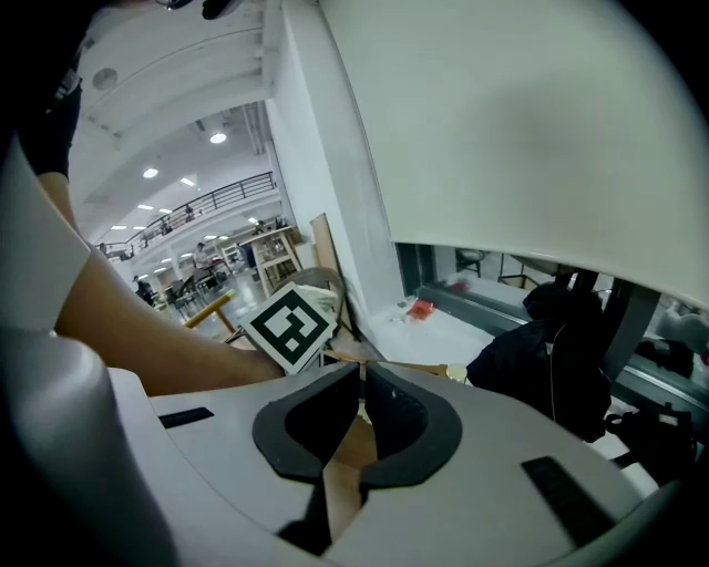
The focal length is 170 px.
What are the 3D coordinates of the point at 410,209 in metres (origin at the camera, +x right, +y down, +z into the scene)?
(0.188, -0.281, 0.612)

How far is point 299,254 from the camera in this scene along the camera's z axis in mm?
1801

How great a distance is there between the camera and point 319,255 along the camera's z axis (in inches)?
62.91

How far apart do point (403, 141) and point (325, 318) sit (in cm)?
64.7

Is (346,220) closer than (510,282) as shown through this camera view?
Yes

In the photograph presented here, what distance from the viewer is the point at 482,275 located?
127.5 cm

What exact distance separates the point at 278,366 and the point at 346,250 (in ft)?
2.487

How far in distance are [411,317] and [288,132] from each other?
1.762m

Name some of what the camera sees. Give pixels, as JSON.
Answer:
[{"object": "bare forearm", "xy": [143, 331]}]

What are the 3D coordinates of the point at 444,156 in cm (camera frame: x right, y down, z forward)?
(23.6, -35.9, 38.6)

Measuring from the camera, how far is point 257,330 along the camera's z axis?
0.400 ft

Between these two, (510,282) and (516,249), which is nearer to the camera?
(516,249)

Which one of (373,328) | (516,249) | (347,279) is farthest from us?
(347,279)

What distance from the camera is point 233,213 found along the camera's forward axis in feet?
15.846

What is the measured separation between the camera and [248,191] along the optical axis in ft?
15.898

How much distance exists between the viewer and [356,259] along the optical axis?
0.791m

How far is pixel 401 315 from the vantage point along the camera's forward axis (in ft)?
2.791

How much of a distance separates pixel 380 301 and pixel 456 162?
0.715 metres
